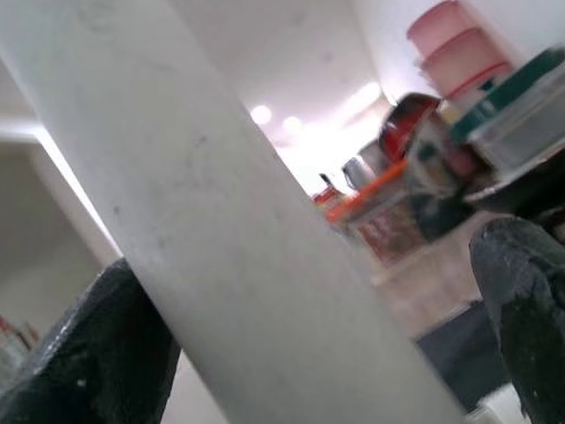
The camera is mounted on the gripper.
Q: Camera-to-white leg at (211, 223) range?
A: 6.5 centimetres.
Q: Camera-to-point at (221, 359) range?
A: 6.7 centimetres.
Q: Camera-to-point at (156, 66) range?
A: 6.8 centimetres.
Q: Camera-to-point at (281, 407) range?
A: 6.4 centimetres.
